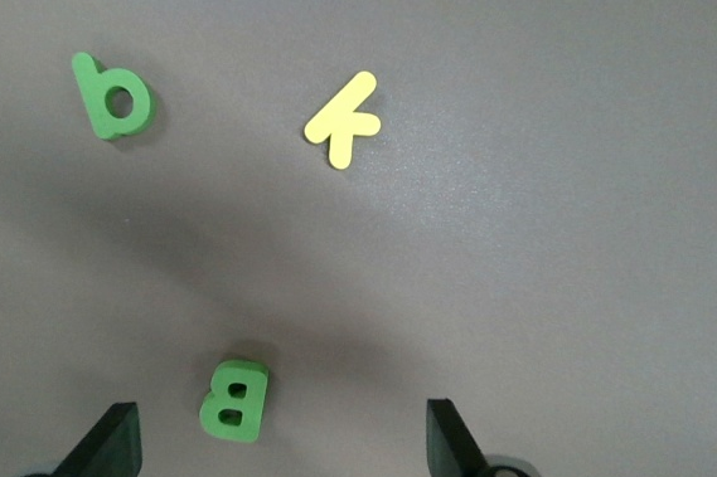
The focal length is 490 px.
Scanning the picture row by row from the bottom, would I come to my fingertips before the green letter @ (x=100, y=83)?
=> Yes.
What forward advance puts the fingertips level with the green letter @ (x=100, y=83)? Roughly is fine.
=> The green letter @ (x=100, y=83) is 0.03 metres ahead.
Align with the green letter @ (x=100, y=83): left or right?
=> Left!
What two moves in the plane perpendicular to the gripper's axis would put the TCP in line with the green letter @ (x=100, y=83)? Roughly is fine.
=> It's 0.07 metres left and 0.11 metres up.
